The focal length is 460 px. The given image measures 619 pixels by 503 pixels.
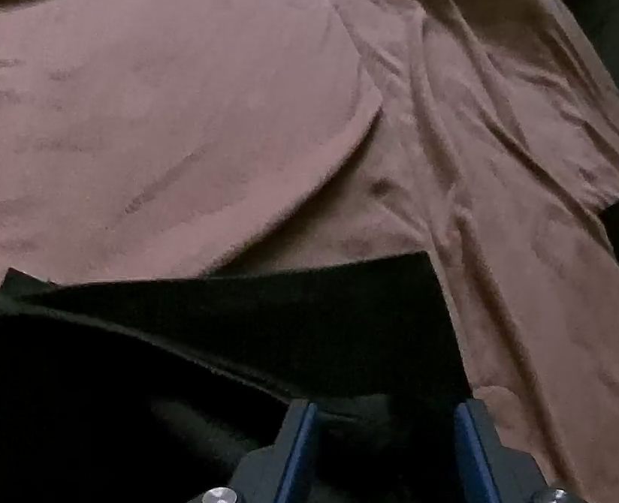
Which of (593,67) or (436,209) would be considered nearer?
(436,209)

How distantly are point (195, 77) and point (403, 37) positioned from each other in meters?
0.17

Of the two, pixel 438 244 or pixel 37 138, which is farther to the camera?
pixel 438 244

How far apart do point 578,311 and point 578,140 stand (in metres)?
0.19

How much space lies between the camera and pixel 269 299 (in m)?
0.17

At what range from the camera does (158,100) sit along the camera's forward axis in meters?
0.21

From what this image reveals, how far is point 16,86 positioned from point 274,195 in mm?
146

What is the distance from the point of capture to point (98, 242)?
0.560 feet

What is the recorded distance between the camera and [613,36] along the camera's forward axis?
3.472ft

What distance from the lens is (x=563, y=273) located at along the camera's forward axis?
26.9 centimetres

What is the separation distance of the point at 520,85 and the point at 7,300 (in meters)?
0.40

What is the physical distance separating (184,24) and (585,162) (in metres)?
0.34

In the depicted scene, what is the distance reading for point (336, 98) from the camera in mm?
258

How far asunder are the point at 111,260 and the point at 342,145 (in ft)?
0.42

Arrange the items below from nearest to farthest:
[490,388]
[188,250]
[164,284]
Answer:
[164,284] → [188,250] → [490,388]

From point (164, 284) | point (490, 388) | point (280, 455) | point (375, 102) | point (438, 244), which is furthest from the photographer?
point (375, 102)

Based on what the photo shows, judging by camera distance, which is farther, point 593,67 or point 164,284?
point 593,67

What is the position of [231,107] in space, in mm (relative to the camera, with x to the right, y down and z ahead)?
(-41, -74, 227)

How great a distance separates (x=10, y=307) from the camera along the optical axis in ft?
0.39

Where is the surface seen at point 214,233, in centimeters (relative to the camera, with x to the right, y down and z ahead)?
(-3.9, -0.8, 18.6)

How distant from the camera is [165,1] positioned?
24.4 cm

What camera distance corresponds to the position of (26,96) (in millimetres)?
184

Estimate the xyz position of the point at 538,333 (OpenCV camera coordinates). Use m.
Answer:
(0.126, 0.045, 0.230)
